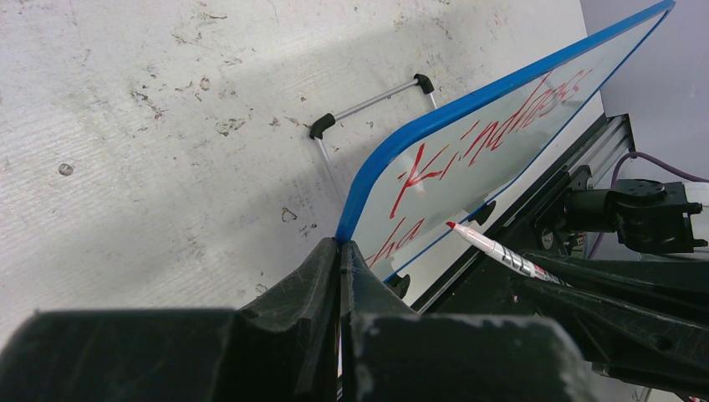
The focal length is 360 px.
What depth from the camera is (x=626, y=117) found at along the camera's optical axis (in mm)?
689

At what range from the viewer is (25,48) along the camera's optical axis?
19.0 cm

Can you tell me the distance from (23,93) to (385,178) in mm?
203

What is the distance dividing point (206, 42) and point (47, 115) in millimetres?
105

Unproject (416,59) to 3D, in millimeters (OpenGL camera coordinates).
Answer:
(66, 150, -369)

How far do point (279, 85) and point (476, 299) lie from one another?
32.3 centimetres

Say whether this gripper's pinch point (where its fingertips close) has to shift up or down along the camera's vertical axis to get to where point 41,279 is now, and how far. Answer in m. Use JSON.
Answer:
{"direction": "down", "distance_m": 0.023}

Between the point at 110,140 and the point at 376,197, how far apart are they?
17.5 cm

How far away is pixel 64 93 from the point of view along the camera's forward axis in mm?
200

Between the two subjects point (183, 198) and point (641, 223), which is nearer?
point (183, 198)

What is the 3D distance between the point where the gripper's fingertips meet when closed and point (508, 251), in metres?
0.133

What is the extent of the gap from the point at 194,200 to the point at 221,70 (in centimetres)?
9.3

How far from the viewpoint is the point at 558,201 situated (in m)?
0.531

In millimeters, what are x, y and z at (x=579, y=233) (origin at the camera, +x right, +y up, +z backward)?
(359, -43, -566)

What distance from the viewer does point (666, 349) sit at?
19.4cm

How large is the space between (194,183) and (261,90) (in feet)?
0.279

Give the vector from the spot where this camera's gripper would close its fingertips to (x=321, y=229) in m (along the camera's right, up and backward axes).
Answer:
(-0.021, -0.003, -0.153)

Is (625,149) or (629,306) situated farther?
(625,149)

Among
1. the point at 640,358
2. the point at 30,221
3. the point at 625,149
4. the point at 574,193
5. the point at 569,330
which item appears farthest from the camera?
the point at 625,149

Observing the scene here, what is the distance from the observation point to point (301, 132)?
0.952 feet

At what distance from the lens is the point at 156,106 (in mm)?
228

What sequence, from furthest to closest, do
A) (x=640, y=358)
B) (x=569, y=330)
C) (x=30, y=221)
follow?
(x=569, y=330) → (x=640, y=358) → (x=30, y=221)

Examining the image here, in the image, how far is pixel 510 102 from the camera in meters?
0.167

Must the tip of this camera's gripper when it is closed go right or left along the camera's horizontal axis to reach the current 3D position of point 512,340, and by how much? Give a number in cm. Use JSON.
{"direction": "right", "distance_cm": 1.9}

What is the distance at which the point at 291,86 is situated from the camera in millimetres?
284

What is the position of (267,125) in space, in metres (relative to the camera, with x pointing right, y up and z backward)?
(-0.064, 0.060, -0.272)

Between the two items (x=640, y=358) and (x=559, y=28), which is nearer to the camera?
(x=640, y=358)
